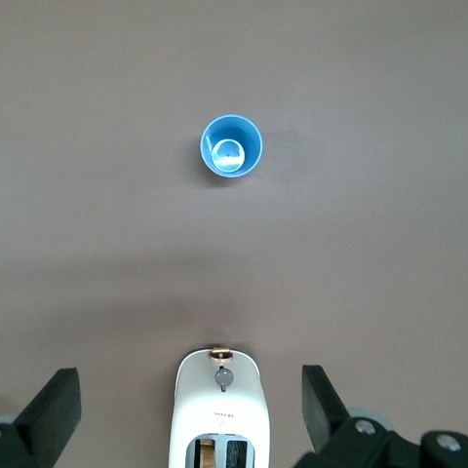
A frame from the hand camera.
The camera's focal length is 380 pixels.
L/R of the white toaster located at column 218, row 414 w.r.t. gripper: right
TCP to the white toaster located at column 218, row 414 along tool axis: 296 millimeters
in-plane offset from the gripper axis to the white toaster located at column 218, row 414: 17 millimeters to the right, then 206 millimeters down
